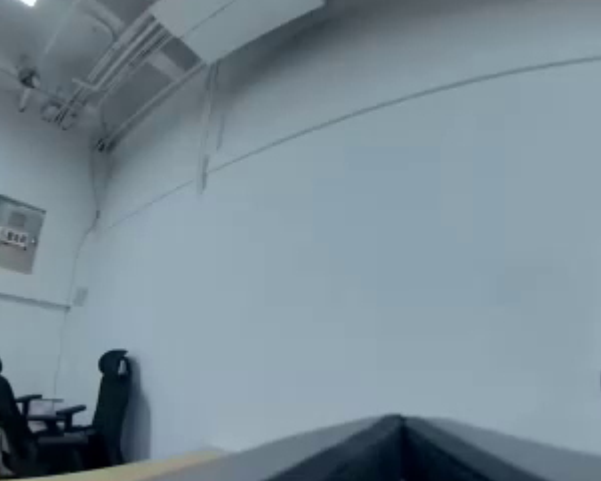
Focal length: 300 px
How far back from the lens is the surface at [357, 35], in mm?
1473 millimetres
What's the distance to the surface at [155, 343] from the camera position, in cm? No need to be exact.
165 centimetres
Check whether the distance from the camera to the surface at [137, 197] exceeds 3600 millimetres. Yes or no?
no
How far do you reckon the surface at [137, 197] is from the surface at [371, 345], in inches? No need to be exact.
83 inches
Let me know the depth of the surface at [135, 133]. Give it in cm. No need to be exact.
277 centimetres
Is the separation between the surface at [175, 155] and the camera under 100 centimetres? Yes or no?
no
